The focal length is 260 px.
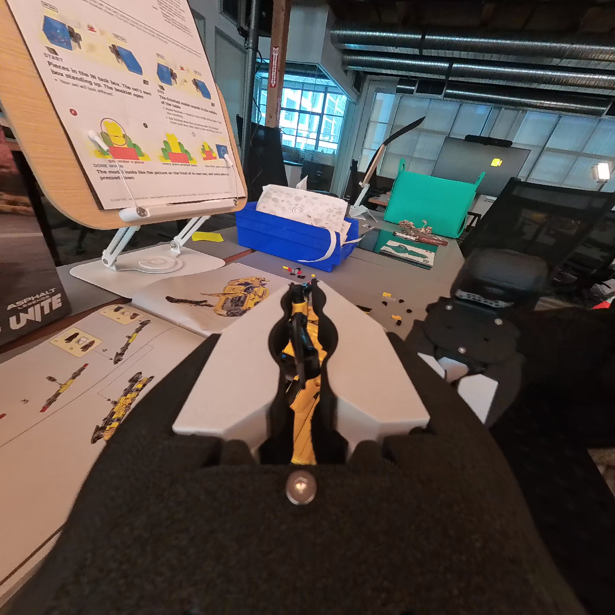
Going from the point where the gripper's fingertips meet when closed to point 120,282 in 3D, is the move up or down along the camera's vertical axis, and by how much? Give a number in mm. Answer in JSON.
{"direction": "up", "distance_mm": 28}

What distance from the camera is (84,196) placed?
0.293 metres

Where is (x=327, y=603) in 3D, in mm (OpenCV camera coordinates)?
(3, 43, 37)

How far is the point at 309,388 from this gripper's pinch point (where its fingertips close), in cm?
11.5

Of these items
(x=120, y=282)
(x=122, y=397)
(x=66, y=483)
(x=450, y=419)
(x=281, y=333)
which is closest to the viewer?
(x=450, y=419)

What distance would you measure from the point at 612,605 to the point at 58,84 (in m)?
0.636

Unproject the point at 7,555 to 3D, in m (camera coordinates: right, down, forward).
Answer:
(-0.173, 0.143, 0.148)

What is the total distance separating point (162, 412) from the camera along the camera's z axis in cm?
6.7

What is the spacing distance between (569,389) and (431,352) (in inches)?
9.56

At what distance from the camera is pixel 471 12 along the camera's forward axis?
11.818ft

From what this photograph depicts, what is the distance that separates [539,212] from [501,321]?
1.285 metres

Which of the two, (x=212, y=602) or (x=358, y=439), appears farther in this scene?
(x=358, y=439)

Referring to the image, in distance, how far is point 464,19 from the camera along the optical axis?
3.741 meters

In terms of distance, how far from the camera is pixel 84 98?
294 millimetres

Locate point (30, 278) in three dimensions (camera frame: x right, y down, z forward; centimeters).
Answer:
(-30.8, -3.3, 28.7)

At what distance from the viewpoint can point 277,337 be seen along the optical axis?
0.096 m

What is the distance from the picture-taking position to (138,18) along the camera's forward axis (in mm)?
354

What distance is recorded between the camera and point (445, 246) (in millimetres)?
1159

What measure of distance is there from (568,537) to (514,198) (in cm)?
144.3

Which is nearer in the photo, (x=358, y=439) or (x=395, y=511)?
(x=395, y=511)

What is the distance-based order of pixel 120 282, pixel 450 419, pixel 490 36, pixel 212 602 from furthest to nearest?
pixel 490 36, pixel 120 282, pixel 450 419, pixel 212 602

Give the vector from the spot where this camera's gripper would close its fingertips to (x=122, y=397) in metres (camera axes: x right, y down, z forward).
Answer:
(-0.176, 0.100, 0.093)

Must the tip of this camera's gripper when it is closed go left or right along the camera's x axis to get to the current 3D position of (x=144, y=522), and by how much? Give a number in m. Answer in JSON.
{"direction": "left", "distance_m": 0.028}

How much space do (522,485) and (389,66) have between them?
6.803m

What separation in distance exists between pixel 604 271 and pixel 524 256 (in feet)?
13.137

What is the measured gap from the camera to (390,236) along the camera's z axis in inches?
43.94
